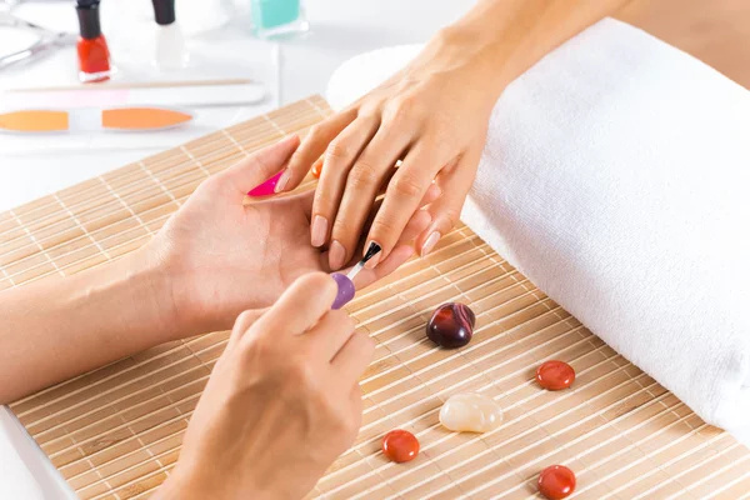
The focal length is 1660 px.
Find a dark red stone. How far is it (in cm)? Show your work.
Position in the image: (451, 325)
Edge pixels: (431, 340), (473, 311)
Span in pixels = √((473 - 431)² + (340 - 311)²) = 51 px
Physical span ≈ 2.9 cm
Distance = focal length · physical span / span in pixels = 1660 · 2.9 / 51 = 94.4 cm
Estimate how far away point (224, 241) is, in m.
0.956
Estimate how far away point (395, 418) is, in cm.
90.4
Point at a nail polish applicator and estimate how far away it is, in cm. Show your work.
Position in the image: (350, 276)
Edge pixels: (331, 308), (375, 243)
Span in pixels = √((375 - 331)² + (308 - 243)²) = 78 px
Physical span ≈ 4.1 cm
Distance = focal length · physical span / span in pixels = 1660 · 4.1 / 78 = 87.3 cm
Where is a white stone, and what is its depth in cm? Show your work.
Position in the image: (470, 413)
Edge pixels: (440, 411), (501, 414)
Span in pixels = √((501 - 440)² + (414 - 411)²) = 61 px
Physical span ≈ 3.3 cm
Distance = focal length · physical span / span in pixels = 1660 · 3.3 / 61 = 89.8 cm
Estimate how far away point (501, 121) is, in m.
1.008
